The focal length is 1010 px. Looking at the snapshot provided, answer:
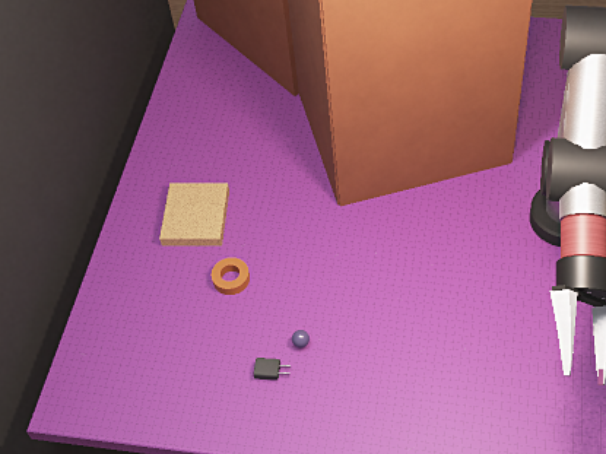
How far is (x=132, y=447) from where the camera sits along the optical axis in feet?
5.059

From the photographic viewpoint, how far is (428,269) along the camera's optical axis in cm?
167.1

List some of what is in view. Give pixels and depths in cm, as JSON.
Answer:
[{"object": "box", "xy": [194, 215], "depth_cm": 174.7}]

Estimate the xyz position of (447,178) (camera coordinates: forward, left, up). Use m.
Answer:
(1.776, -0.255, 0.085)

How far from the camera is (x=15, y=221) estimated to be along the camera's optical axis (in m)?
1.565

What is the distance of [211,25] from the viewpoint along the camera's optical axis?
80.49 inches

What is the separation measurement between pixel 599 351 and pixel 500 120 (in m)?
0.489

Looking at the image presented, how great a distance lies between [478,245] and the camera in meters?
1.690

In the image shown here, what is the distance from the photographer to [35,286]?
1.664m

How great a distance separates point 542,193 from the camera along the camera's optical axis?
5.218ft

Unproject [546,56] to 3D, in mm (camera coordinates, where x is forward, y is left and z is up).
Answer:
(1937, -473, 331)

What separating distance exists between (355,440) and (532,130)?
67.6 cm

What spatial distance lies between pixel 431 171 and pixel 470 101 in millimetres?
168

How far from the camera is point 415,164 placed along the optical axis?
5.647 ft
